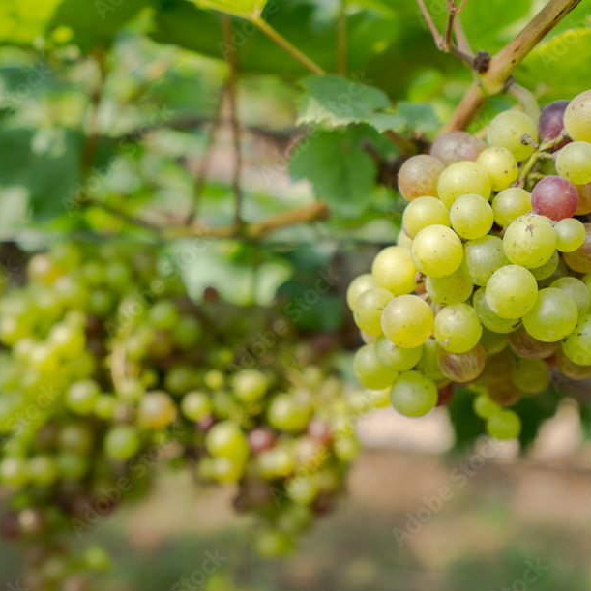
[request] Set the gripper width for the green grape @ (x=551, y=316): how wide is it?
[reply] 1.8 cm.
[request] What distance separates the green grape @ (x=551, y=316) from the camera?
[reply] 24.0 cm.
[request] Taking depth into account, what's the distance between the green grape @ (x=551, y=316) and the grape bunch @ (x=544, y=266)?
[reply] 2.0 cm.
